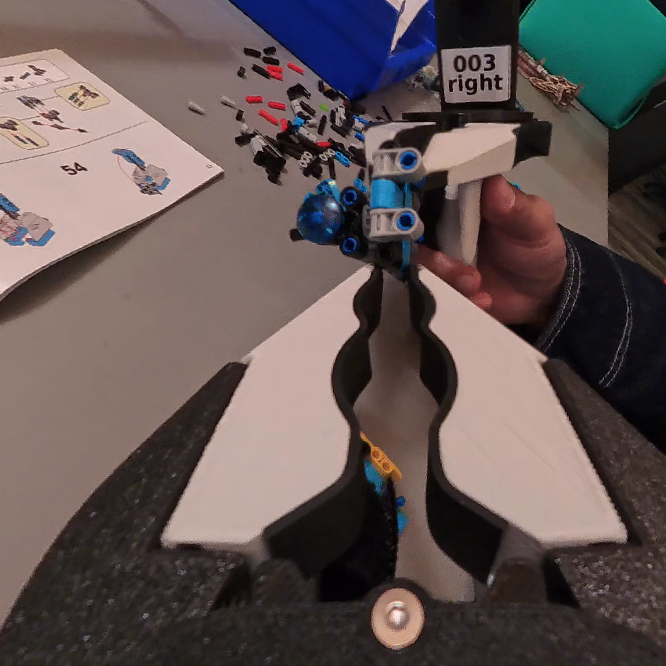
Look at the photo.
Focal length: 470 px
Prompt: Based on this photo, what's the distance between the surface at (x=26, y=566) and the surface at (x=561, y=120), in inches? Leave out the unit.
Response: 45.0

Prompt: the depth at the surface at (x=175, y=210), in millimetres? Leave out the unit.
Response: 300

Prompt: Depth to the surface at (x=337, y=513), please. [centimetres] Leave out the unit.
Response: 7.1

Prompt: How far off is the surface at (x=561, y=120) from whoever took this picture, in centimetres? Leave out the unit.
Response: 96.5

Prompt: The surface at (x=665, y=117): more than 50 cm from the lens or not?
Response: yes

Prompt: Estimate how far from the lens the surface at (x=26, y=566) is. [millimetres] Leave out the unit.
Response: 180

